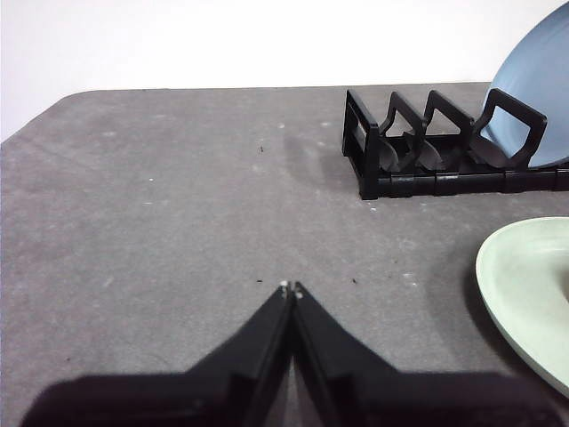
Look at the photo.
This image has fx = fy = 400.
1. Tell me which of the spot at 379,141 and the spot at 407,127 is more distant from the lens.
It would be the spot at 407,127.
2. Between the spot at 136,153 and the spot at 43,14, how much farther out is the latter?
The gap is 16.2 centimeters.
3. What's the distance from my viewpoint to the spot at 254,87?
The depth is 74.9 centimeters.
4. How far away from the viewer does the spot at 278,189 sit?
About 42.8 centimeters from the camera.
5. What's the depth of the spot at 206,176 in this frame?
About 45.2 centimeters from the camera.
